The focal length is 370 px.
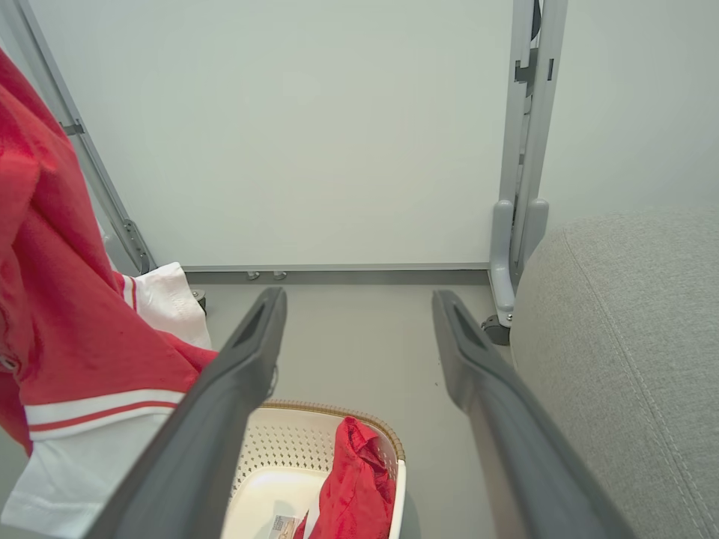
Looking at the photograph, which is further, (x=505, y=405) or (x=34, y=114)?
(x=34, y=114)

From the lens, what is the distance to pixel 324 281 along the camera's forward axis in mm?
1040

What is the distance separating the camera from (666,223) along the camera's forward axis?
0.426 metres

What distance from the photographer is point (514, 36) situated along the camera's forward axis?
2.071 ft

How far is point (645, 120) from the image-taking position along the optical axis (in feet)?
2.177

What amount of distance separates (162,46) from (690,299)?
3.056 feet

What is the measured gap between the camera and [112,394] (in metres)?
0.188

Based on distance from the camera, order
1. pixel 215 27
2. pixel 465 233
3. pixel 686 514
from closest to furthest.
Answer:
pixel 686 514 < pixel 215 27 < pixel 465 233

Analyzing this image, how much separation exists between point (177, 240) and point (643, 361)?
40.26 inches

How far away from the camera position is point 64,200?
15.0cm

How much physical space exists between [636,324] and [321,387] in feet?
1.790

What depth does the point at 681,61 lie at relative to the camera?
60.5cm

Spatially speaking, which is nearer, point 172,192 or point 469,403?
point 469,403

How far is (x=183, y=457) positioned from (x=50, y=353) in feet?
0.534

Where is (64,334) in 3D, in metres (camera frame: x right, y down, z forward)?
(-0.144, 0.032, 0.170)

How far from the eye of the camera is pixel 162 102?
2.575 ft

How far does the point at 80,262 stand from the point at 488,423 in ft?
0.611

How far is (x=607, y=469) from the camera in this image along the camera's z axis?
283mm

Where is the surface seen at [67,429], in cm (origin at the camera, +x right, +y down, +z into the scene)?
(-14.8, 8.1, 17.6)

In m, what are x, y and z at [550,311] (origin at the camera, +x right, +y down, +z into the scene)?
(0.223, 0.050, 0.437)

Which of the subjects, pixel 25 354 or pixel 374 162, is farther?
pixel 374 162

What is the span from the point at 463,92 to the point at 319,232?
1.440ft

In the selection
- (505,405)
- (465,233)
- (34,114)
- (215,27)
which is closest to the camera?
(505,405)
